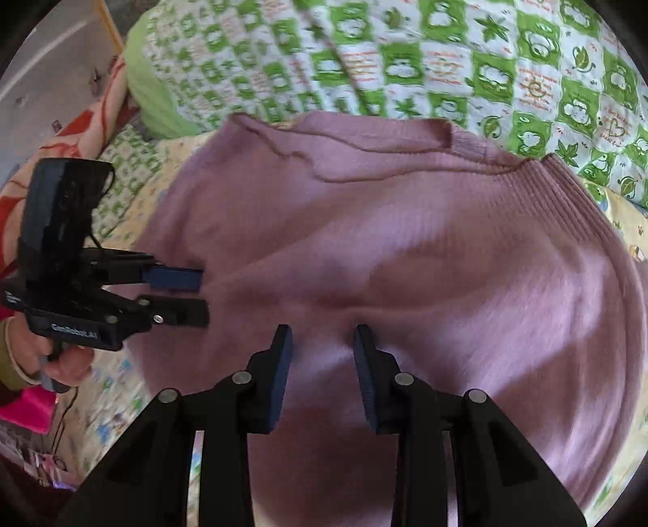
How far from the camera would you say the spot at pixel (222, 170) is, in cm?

about 25.9 cm

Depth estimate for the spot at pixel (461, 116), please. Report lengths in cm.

about 16.5 cm

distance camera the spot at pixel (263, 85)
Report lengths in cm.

about 25.3 cm

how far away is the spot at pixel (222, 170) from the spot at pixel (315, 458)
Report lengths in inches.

about 11.3 in

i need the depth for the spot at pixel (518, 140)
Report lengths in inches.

about 5.6 in

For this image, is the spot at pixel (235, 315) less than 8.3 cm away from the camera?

no

